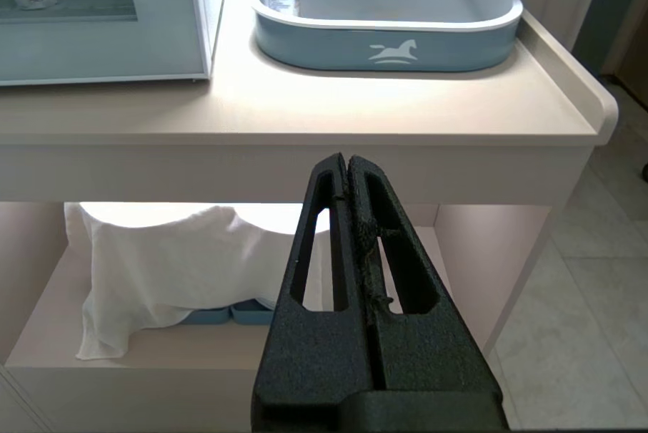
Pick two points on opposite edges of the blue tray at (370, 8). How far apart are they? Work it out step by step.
Actual size ≈ 32.5 cm
Opposite edges: (253, 8), (522, 8)
Apparent size = 522 − 253 = 269 px
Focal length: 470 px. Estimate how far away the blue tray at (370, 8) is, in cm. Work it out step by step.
Distance = focal length × actual size ÷ apparent size = 470 × 32.5 ÷ 269 = 56.8 cm
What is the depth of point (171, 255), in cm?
74.8
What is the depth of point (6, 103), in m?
0.499
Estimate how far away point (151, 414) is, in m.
0.926
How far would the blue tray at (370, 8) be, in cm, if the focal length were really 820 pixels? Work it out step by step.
Distance = focal length × actual size ÷ apparent size = 820 × 32.5 ÷ 269 = 99.1 cm
